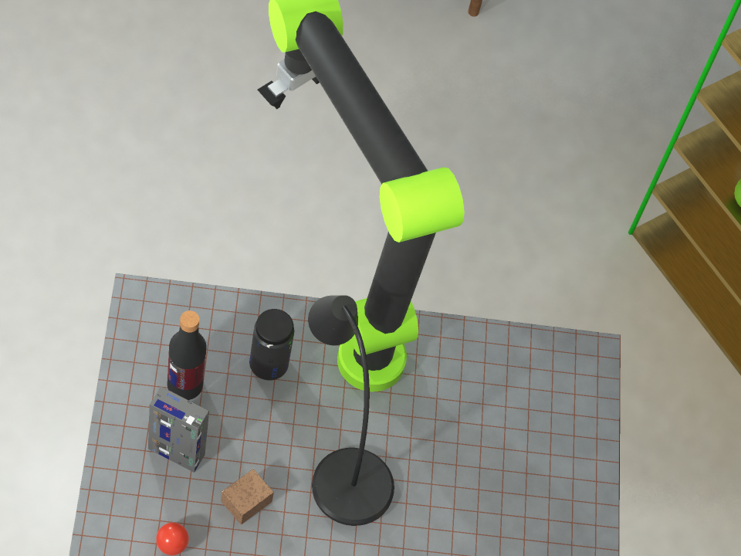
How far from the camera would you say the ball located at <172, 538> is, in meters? approx. 2.91 m
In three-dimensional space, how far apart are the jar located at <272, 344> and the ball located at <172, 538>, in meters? approx. 0.35 m
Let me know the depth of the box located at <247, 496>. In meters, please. approx. 2.97 m
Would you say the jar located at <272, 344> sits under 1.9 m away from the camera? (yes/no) no
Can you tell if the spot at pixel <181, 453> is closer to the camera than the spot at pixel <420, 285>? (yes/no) yes
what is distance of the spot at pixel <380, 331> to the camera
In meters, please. approx. 2.99 m
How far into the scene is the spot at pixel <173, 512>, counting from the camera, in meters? approx. 2.99 m
